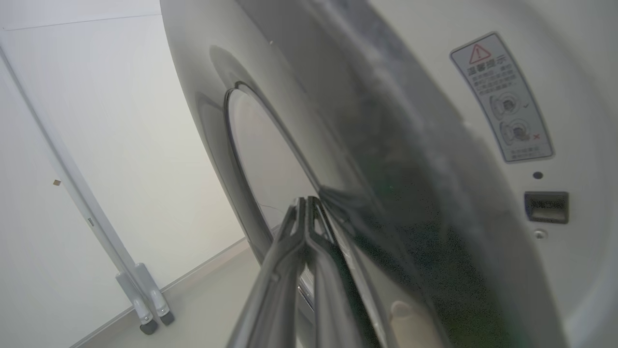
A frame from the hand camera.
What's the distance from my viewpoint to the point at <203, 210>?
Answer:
1.041 meters
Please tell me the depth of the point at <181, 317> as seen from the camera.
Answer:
0.905 meters
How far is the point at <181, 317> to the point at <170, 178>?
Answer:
0.567 meters
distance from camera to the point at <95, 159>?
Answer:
0.879 meters
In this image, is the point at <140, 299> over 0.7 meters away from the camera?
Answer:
yep
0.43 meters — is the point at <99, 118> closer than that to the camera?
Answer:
nope
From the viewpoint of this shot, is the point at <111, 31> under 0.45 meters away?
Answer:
nope
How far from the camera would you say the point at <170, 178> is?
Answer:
1.024 meters
